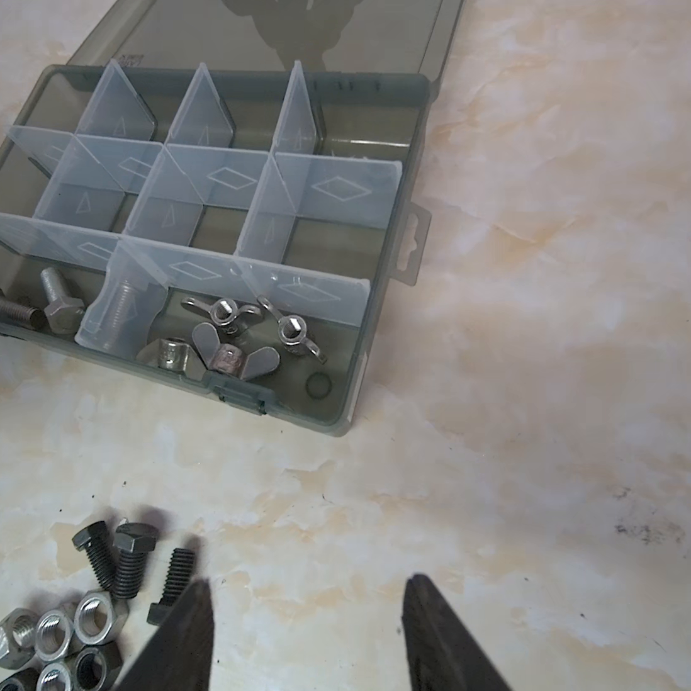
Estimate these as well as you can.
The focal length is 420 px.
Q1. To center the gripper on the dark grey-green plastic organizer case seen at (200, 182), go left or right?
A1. left

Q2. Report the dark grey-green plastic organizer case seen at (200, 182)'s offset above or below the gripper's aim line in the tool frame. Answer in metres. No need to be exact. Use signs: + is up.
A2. 0.06

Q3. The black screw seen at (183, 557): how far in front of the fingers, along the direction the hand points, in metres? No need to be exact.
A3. 0.10

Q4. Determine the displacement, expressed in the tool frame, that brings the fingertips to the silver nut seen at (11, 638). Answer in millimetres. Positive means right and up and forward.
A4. -154, -136, 77

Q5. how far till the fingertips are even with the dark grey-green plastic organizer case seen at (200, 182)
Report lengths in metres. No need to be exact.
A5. 0.24

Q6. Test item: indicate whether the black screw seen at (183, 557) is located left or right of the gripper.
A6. left

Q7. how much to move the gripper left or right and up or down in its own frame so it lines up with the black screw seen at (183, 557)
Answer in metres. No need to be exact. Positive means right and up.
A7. -0.06, -0.10

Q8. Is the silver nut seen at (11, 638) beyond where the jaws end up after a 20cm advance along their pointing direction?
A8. No

